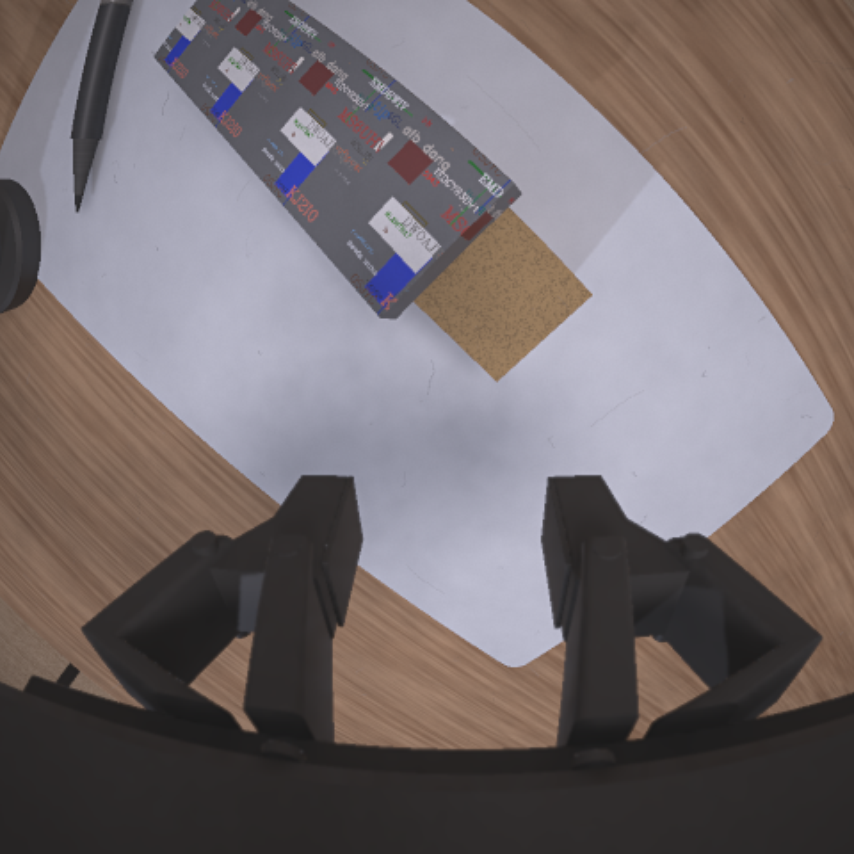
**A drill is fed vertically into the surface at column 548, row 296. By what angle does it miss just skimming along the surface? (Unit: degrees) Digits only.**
90

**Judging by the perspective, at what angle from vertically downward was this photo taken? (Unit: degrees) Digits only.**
25

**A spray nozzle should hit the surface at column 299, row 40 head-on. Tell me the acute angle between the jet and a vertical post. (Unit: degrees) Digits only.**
19

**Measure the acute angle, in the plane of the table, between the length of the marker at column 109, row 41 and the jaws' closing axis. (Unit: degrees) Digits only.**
76

